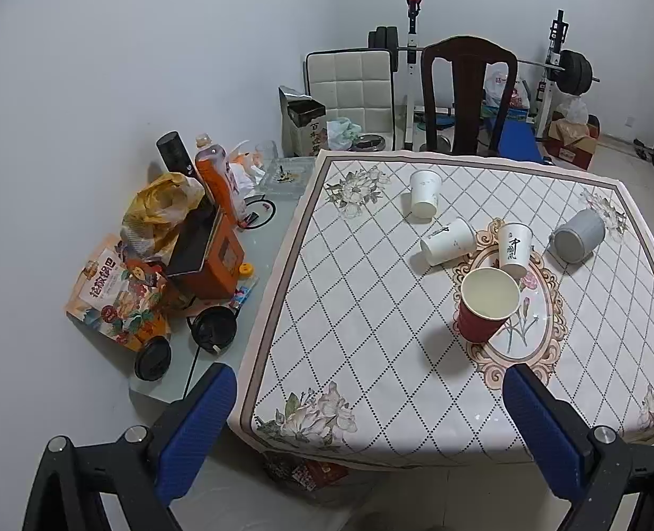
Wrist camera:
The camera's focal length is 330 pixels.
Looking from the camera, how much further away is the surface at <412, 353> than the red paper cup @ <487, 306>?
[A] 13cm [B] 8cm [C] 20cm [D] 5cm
[B]
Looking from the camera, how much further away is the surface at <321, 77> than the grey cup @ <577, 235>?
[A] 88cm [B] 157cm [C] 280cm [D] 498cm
[A]
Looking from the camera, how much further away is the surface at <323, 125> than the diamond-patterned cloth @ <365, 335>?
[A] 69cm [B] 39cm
[A]
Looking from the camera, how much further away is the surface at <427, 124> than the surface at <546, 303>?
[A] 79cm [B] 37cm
[A]
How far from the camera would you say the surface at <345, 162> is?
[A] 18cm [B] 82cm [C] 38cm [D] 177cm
[B]
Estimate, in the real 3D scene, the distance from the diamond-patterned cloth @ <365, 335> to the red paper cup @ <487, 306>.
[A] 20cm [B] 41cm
[A]
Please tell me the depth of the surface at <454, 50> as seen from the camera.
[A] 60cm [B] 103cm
[B]
